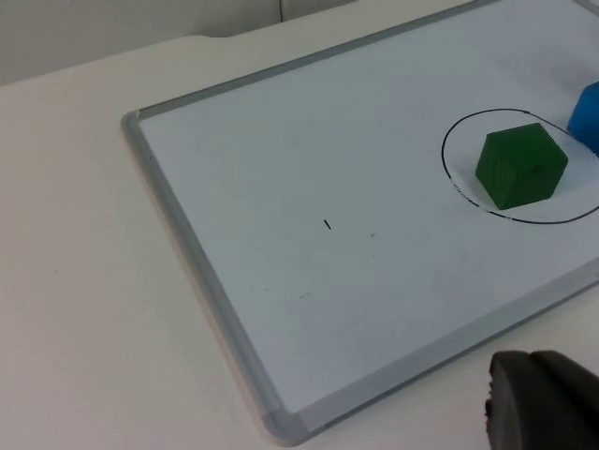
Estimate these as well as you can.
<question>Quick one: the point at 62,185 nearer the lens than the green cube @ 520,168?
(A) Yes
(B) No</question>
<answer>B</answer>
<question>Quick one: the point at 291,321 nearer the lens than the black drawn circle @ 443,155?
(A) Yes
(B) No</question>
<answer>A</answer>
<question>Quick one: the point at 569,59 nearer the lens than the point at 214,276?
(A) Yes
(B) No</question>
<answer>B</answer>
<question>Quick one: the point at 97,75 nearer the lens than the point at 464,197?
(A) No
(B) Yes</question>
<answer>A</answer>
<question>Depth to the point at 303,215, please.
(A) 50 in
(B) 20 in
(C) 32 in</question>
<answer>B</answer>
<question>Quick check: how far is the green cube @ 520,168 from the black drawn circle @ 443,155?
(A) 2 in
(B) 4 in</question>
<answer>B</answer>
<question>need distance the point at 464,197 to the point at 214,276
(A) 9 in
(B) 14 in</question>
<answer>A</answer>
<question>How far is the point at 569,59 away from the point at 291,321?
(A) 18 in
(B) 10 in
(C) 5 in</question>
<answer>A</answer>
